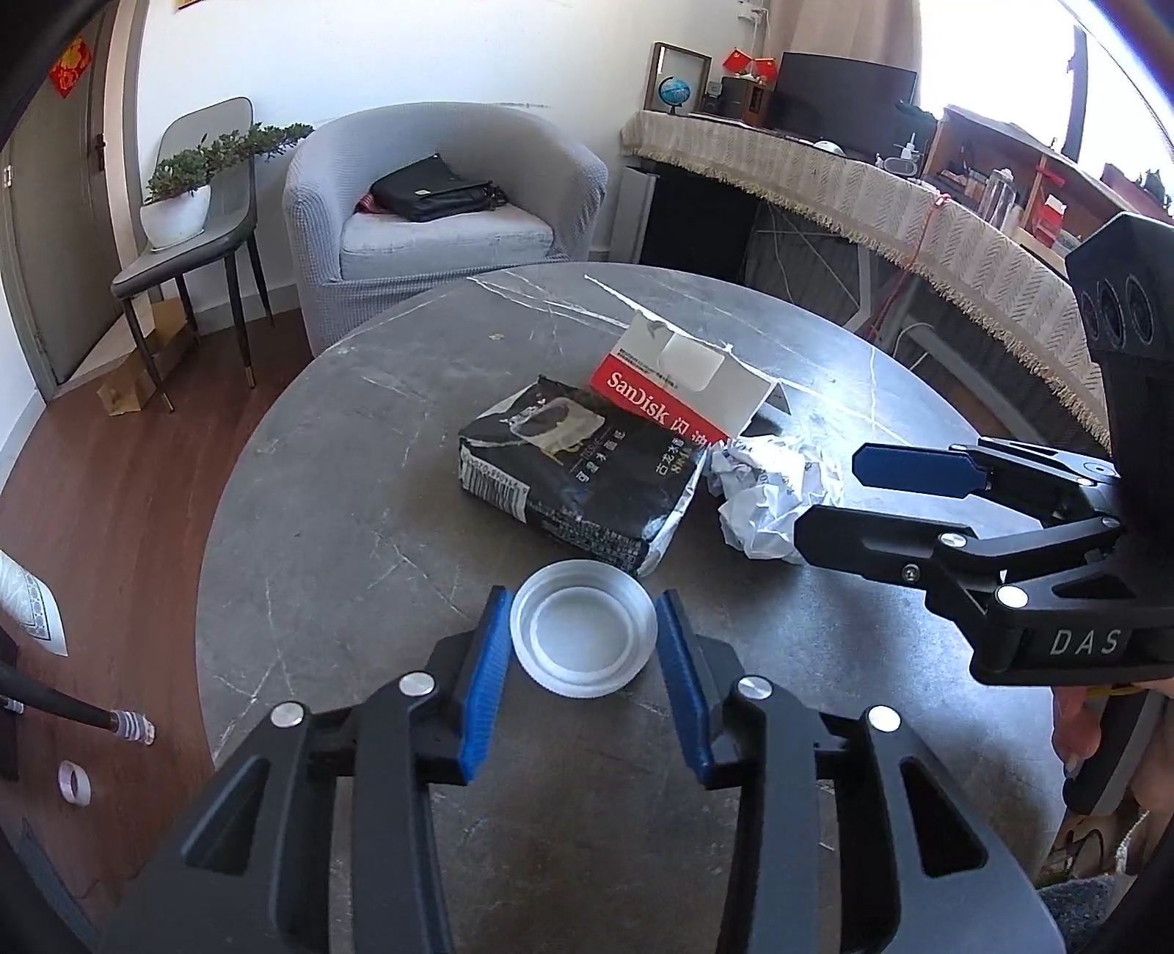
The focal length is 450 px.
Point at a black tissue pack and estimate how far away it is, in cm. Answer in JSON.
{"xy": [580, 470], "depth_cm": 14.3}
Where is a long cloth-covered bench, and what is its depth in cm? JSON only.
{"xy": [881, 198], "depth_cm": 61.6}
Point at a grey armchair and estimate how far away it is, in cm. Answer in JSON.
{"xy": [447, 244], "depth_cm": 82.8}
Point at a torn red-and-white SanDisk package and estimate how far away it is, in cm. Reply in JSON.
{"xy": [683, 381], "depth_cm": 18.7}
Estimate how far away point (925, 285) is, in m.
0.800
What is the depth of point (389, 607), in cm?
12.5
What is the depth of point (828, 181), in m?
0.717
